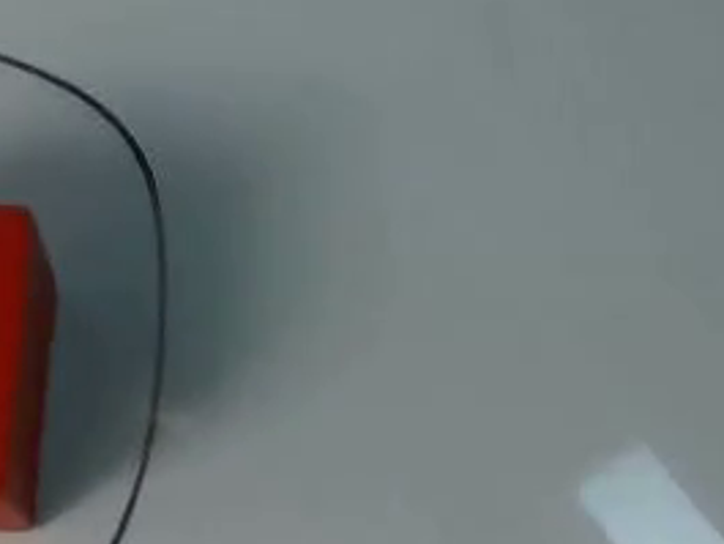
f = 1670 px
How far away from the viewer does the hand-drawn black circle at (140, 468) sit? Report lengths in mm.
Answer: 321 millimeters
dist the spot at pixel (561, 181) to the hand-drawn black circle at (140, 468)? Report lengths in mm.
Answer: 104 millimeters
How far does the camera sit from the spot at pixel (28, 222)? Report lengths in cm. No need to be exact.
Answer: 28 centimeters
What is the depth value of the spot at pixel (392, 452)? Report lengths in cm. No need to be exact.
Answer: 33 centimeters
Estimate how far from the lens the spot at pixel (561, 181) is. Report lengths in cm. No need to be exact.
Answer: 35 centimeters
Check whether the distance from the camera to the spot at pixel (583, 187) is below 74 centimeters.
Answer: yes
